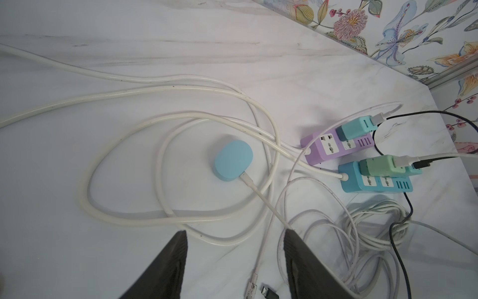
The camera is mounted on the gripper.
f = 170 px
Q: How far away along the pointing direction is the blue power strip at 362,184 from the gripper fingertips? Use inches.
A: 6.5
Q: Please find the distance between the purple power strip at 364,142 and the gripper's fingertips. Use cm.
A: 34.3
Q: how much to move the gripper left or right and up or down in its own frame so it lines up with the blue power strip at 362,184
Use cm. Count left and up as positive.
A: -21.6, -9.6
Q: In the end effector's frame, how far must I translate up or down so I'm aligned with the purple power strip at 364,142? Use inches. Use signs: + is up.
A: -2.1
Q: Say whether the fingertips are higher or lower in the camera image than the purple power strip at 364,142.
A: lower
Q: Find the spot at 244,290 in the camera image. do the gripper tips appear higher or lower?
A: higher
